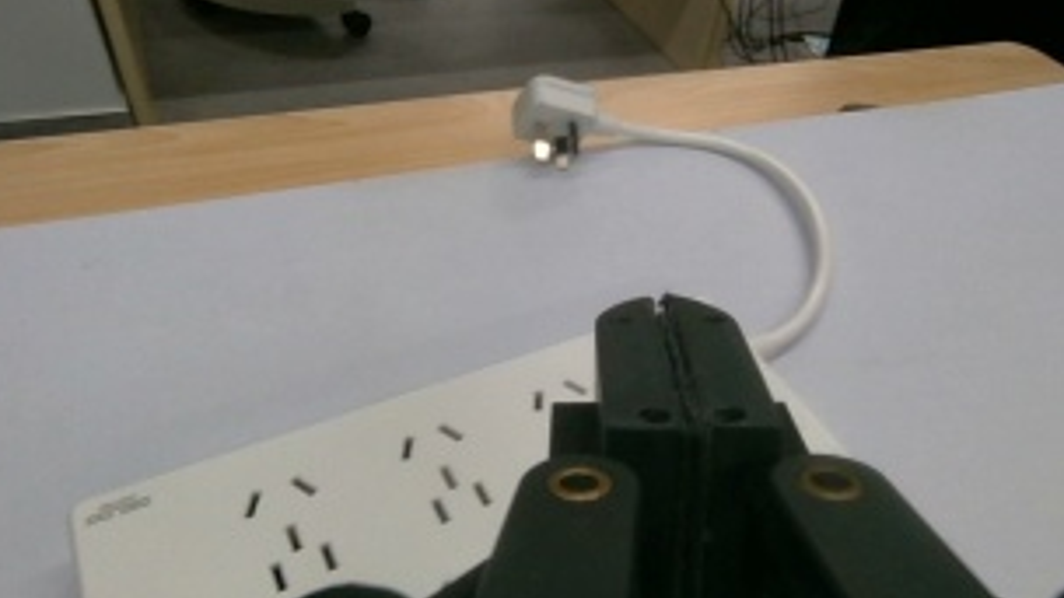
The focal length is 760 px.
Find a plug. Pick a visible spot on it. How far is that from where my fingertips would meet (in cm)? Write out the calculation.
Where the fingertips would meet: at (646, 369), depth ≈ 11.4 cm
Plug: at (558, 99), depth ≈ 36.2 cm
Ahead = object depth - fingertip depth = 36.2 - 11.4 = 24.8 cm
Right of the fingertips ≈ -2.1 cm
Down from the fingertips ≈ -11.2 cm
Total distance = sqrt(ahead^2 + right^2 + down^2) = sqrt(24.8^2 + (-2.1)^2 + (-11.2)^2) = 27.3 cm
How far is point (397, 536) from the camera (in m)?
0.205
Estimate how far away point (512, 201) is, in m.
0.357
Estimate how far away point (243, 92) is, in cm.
145.9
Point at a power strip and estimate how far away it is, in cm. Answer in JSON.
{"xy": [362, 501], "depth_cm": 21.1}
